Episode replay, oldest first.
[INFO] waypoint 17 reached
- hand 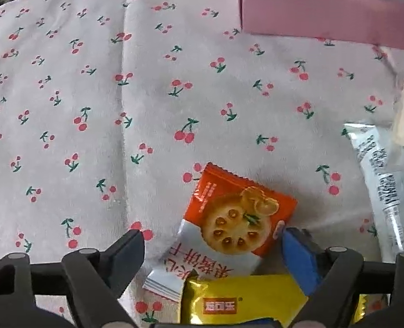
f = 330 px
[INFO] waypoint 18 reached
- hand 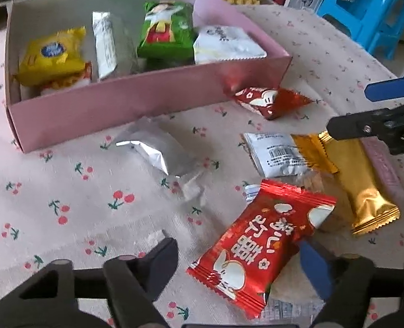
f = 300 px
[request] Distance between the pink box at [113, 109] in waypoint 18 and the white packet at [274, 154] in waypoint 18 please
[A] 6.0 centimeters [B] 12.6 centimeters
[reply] [B]
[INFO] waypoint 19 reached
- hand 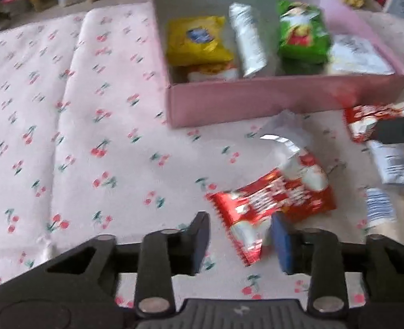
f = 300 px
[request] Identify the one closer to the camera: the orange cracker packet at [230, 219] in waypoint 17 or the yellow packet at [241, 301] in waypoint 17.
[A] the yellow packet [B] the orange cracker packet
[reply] [A]
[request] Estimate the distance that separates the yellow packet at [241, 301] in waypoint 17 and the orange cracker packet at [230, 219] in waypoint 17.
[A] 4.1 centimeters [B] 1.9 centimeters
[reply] [A]
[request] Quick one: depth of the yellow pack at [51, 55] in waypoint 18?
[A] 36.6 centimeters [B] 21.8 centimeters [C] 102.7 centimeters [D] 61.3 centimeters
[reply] [B]
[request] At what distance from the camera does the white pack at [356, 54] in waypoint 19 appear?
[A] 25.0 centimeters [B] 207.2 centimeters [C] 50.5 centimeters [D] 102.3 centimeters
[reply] [A]
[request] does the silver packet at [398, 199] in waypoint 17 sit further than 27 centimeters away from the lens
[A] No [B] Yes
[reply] [A]
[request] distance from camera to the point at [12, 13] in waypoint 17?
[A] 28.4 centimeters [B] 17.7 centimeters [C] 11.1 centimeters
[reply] [A]
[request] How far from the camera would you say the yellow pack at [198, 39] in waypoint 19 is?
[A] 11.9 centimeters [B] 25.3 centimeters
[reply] [B]
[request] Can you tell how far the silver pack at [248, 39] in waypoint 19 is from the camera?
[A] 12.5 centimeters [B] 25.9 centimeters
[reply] [B]
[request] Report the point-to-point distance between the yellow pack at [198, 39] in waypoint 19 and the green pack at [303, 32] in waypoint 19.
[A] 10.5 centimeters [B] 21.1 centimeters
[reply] [A]
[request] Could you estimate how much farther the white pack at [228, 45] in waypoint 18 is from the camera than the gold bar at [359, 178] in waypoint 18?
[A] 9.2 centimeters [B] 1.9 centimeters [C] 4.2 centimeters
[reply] [C]
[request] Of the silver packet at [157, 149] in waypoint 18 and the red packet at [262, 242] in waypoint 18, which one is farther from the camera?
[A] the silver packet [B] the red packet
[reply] [A]
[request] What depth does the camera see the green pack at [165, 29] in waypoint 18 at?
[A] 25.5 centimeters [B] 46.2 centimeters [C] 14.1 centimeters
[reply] [A]
